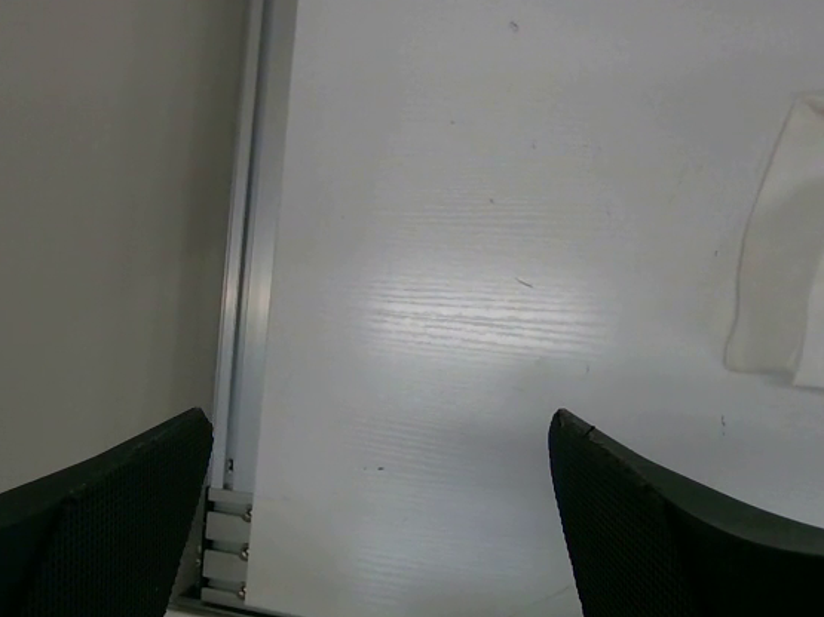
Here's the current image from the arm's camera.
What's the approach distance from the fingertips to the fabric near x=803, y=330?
about 5.7 in
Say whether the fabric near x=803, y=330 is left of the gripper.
no
